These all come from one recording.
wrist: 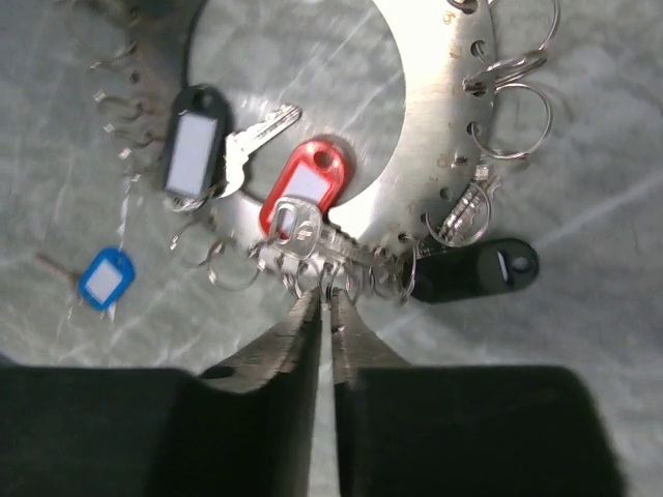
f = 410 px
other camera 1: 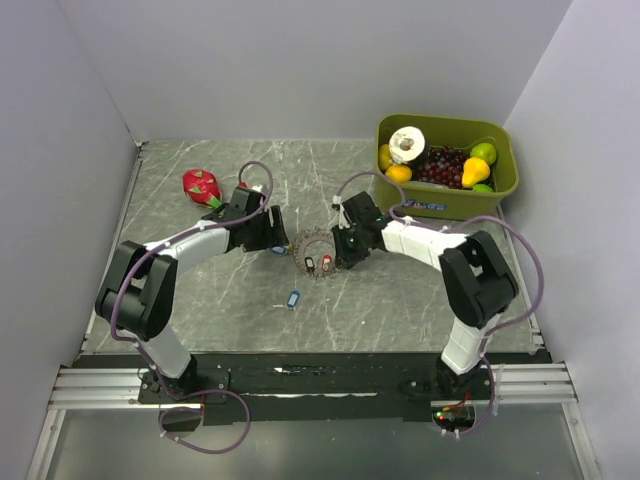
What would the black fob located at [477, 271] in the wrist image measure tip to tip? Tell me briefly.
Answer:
Looks like 4.4 centimeters.
